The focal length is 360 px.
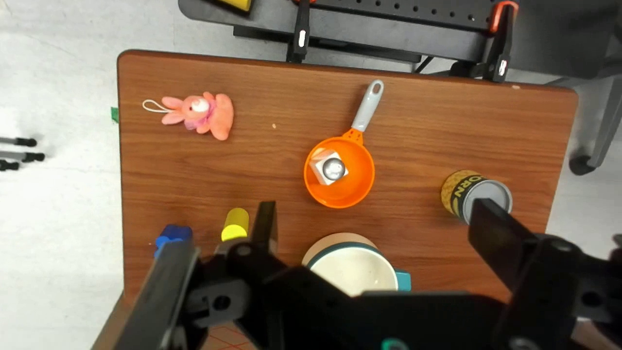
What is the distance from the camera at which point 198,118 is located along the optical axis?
0.415m

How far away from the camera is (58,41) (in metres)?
1.076

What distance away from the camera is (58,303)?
1260 mm

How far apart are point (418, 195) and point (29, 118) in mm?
1222

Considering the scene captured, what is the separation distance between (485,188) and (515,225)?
33.8 cm

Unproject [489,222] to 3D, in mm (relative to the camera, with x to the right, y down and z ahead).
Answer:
(74, 20, 146)

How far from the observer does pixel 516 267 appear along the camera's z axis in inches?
5.05

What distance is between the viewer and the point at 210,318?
11.2cm

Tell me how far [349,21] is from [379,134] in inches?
6.15

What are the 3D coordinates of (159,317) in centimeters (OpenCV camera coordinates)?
(-3.6, 3.4, 8.5)

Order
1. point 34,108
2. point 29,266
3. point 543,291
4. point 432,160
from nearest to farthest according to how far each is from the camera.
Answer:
point 543,291 → point 432,160 → point 34,108 → point 29,266

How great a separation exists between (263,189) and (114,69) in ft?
2.971

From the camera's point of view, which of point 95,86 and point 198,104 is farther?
point 95,86

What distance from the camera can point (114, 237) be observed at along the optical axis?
1.222 metres

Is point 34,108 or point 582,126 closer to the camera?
point 34,108

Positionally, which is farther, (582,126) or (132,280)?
(582,126)

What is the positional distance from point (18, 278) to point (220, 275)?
152.3cm

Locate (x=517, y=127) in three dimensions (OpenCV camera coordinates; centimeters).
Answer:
(28.0, -6.5, 48.2)

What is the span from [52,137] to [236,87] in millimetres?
1010

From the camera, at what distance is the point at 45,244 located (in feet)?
3.974

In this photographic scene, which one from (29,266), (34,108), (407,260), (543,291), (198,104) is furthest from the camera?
(29,266)

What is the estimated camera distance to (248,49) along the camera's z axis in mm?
1126

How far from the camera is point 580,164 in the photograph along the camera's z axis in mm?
1303
